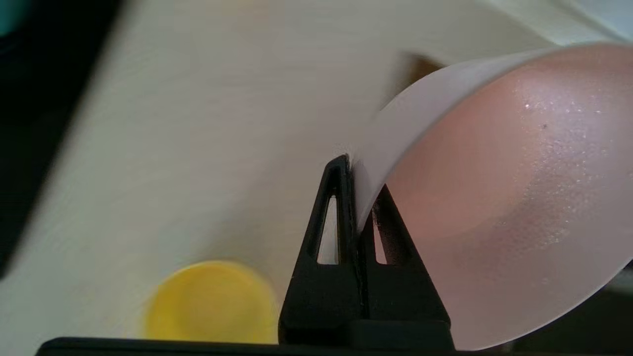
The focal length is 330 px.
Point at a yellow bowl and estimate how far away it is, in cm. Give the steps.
Position in the image: (211, 305)
Endpoints: (152, 299), (275, 303)
Size in pixels = √((275 - 152)² + (303 - 299)²) = 123 px
Real size ≈ 11.9 cm
Distance from the camera = focal length · real size / size in pixels = 330 · 11.9 / 123 = 31.9 cm
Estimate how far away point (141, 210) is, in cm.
32.3
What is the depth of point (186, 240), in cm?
33.2
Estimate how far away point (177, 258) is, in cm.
32.9
